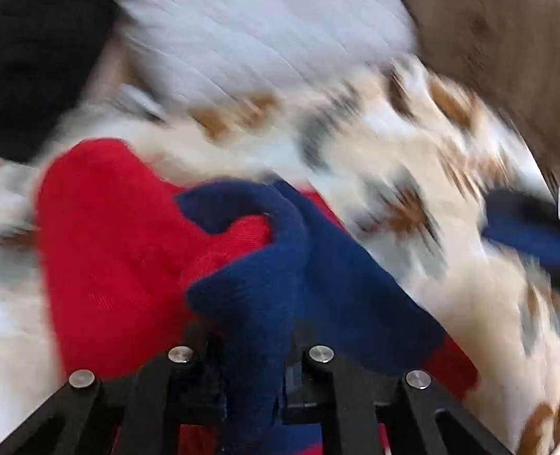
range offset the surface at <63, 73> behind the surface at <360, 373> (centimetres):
30
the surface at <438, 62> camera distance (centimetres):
55
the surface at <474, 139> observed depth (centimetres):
41
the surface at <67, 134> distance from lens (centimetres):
39
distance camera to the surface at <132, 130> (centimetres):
40
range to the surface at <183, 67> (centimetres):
37
